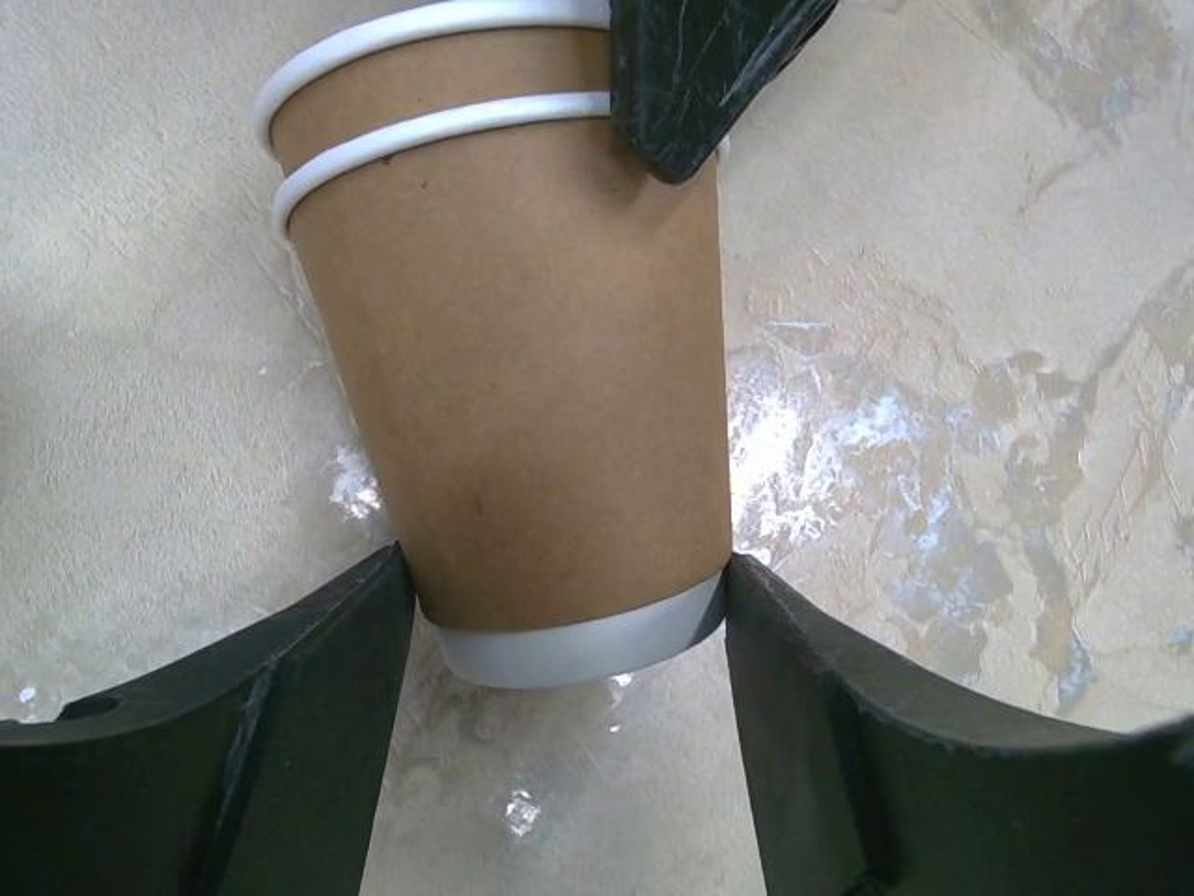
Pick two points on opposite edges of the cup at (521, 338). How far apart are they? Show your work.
Actual size ≈ 7.0 cm
Opposite edges: (350, 404), (718, 263)
Size in pixels = √((718 - 350)² + (404 - 263)²) = 394 px
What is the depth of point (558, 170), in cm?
10.7
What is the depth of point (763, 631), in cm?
11.4
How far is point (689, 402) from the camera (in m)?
0.13
